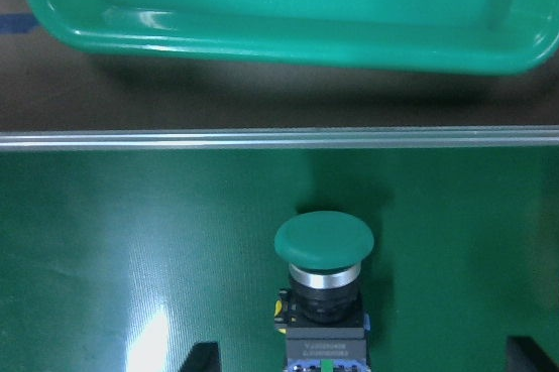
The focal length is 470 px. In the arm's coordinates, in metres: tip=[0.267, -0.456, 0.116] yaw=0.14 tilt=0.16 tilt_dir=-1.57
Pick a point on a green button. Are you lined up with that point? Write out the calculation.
Green button: at (321, 240)
Where the gripper would land: (355, 300)
Error right in the picture ≈ -0.013 m
Error up in the picture ≈ 0.026 m
Picture right, in the arm's axes = (cos(yaw), sin(yaw)) = (cos(0.14), sin(0.14)) = (0.990, 0.140)
Picture up, in the arm's axes = (-sin(yaw), cos(yaw)) = (-0.140, 0.990)
Move = error right × picture right + error up × picture up = -0.013 × (0.990, 0.140) + 0.026 × (-0.140, 0.990) = (-0.017, 0.024) m
New position = tip + move = (0.267, -0.456) + (-0.017, 0.024) = (0.250, -0.432) m
Distance to move = √((-0.017)² + 0.024²) = 0.029 m
Lined up (within 0.02 m)? 0.029 ≥ 0.02, so no
